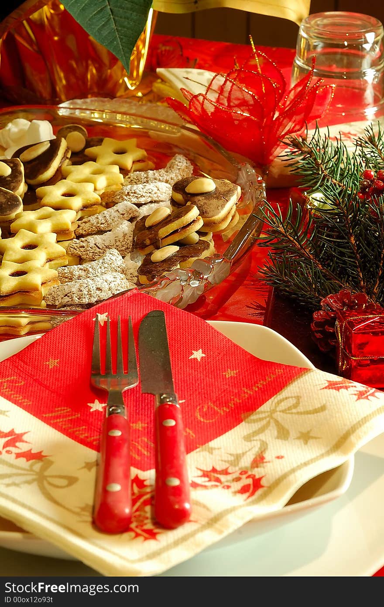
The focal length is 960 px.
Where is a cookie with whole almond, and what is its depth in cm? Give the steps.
Location: (172, 259)
Endpoints: (138, 272), (213, 243)
Apparent span = √((213 − 138)² + (272 − 243)²) = 80 px
True span ≈ 7.2 cm
Distance = focal length × true span ÷ apparent span = 960 × 7.2 ÷ 80 = 86.4 cm
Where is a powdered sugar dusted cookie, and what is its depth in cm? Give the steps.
Location: (87, 290)
Endpoints: (45, 299), (134, 285)
Apparent span = √((134 − 45)² + (299 − 285)²) = 90 px
True span ≈ 7.7 cm
Distance = focal length × true span ÷ apparent span = 960 × 7.7 ÷ 90 = 82.1 cm
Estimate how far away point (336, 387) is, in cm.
62.0
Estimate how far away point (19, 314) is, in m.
0.764
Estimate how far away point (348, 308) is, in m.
0.713
